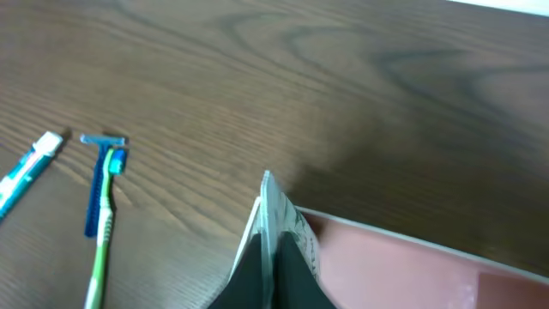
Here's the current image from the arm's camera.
Prompt: Seen from the camera, which is farther off, the spot at pixel (230,72) or the spot at pixel (467,248)? Reply in plain English.
Response: The spot at pixel (230,72) is more distant.

Prompt: Kindly provide the distance between the spot at pixel (338,18) and the spot at pixel (230,72). A rough figure will do. Reply in plain English.
Response: Straight line: 15cm.

Prompt: Give me the range from the camera to the spot at pixel (346,278). A rough figure will do. Reply in plain English.
Response: 25cm from the camera.

